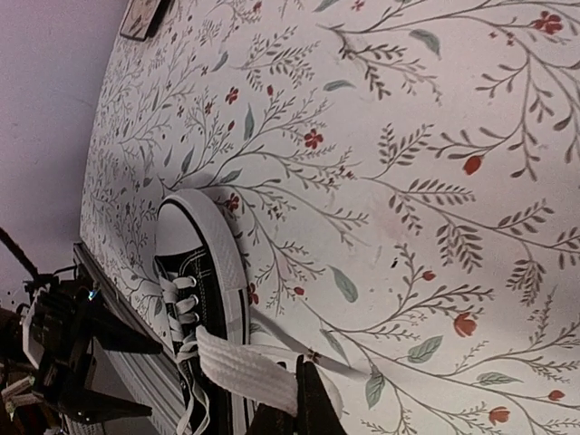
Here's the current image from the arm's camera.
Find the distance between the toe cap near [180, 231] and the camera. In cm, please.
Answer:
22.9 centimetres
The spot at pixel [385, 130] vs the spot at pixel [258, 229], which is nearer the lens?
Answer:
the spot at pixel [385, 130]
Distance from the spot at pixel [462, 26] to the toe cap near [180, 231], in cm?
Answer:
23.7 centimetres
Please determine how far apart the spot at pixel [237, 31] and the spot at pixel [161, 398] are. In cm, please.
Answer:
44.4 centimetres
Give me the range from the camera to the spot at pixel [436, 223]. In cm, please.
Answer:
14.6 centimetres
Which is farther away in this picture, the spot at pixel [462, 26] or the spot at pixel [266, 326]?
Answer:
the spot at pixel [266, 326]
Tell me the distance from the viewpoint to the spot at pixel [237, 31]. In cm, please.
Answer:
26.0 centimetres
